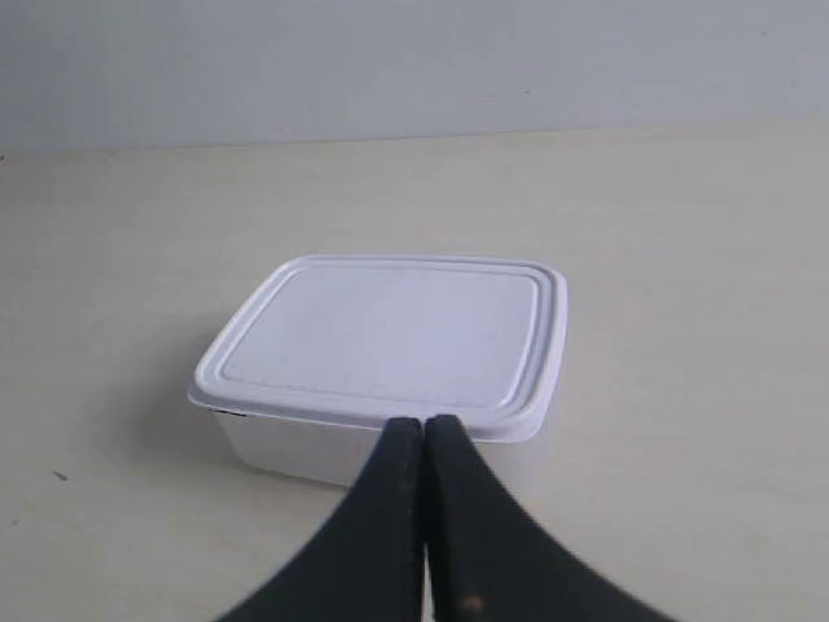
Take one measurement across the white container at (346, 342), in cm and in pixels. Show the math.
Actual size ≈ 18.7 cm
Opposite edges: (199, 363), (555, 376)
Size in pixels = √((555 - 199)² + (376 - 363)²) = 356 px
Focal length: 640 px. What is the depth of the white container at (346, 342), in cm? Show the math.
Distance = focal length × actual size / size in pixels = 640 × 18.7 / 356 = 33.6 cm
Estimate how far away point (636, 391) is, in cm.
36.7
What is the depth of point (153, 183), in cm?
72.9
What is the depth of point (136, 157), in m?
0.804
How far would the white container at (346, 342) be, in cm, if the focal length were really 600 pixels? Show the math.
Distance = focal length × actual size / size in pixels = 600 × 18.7 / 356 = 31.5 cm
